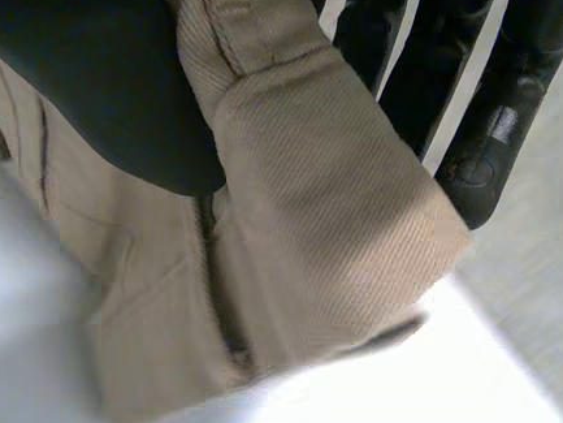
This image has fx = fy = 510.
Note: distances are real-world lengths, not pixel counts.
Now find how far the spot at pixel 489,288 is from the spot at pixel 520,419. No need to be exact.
Around 150 mm.
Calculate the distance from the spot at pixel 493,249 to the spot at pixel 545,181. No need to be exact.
Around 90 mm.
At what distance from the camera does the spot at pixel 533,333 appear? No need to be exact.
Around 541 mm.
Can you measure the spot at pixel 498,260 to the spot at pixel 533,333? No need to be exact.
Around 87 mm.
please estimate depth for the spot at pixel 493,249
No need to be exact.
Around 551 mm.
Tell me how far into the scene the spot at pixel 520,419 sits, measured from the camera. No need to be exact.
Around 451 mm.
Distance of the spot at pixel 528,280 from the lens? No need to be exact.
Around 537 mm.
